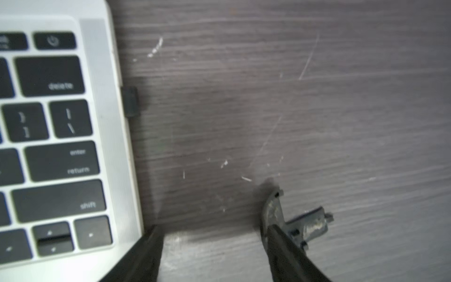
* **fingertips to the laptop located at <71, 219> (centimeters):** 7.8
